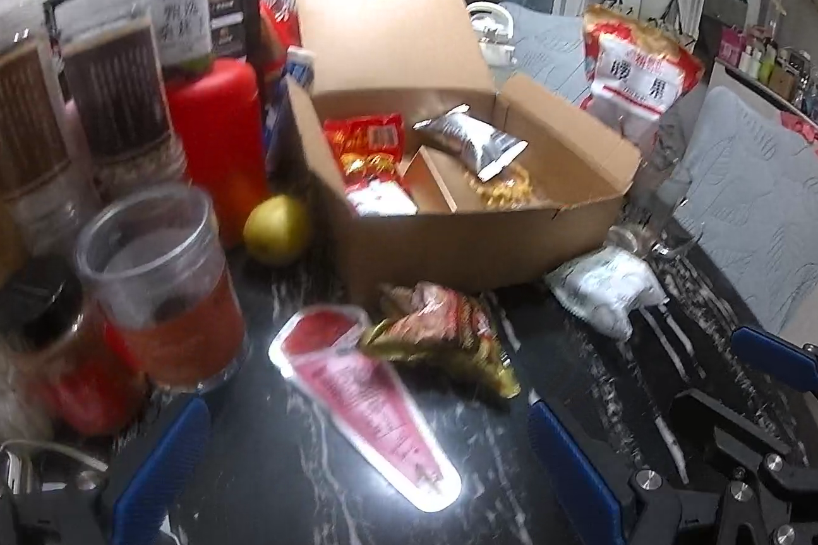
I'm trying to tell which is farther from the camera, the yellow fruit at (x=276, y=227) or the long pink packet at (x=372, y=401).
yellow fruit
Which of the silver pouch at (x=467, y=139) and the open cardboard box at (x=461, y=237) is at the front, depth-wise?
open cardboard box
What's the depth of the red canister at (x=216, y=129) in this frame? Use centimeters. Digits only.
24.9
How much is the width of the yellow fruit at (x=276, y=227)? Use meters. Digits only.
0.050
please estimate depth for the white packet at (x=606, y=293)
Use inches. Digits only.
9.8
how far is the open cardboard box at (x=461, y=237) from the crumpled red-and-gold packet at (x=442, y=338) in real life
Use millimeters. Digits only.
70
